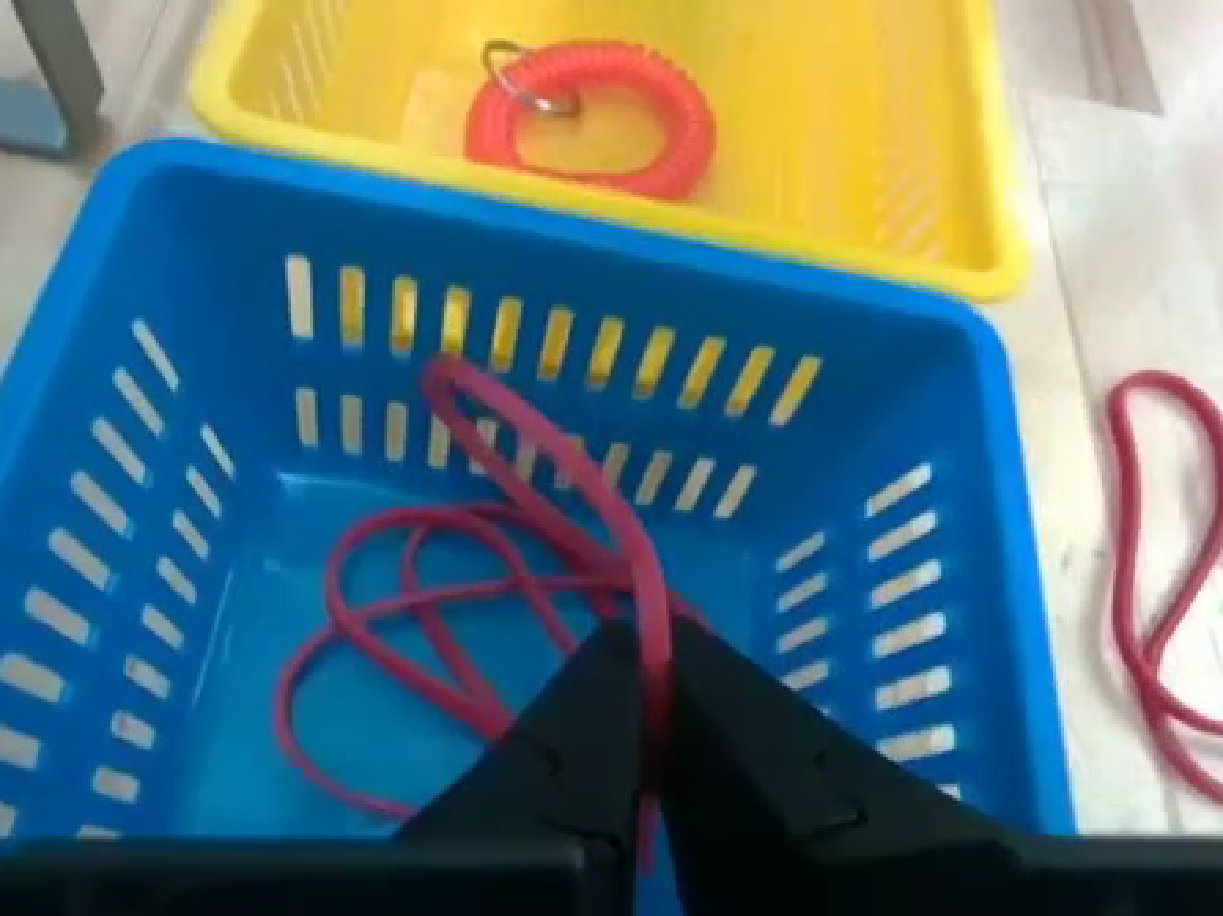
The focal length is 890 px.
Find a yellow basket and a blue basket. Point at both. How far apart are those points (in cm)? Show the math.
Yellow basket: pixel (829, 53), depth ≈ 20.8 cm
Blue basket: pixel (209, 423), depth ≈ 12.6 cm
Difference in the image plane ≈ 14.7 cm
Depth difference = 20.8 - 12.6 = 8.2 cm
Total distance = √(difference in the image plane² + depth difference²) = √(14.7² + 8.2²) = 16.8 cm
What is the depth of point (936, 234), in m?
0.138
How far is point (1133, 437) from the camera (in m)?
0.190
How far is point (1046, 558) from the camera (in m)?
0.172
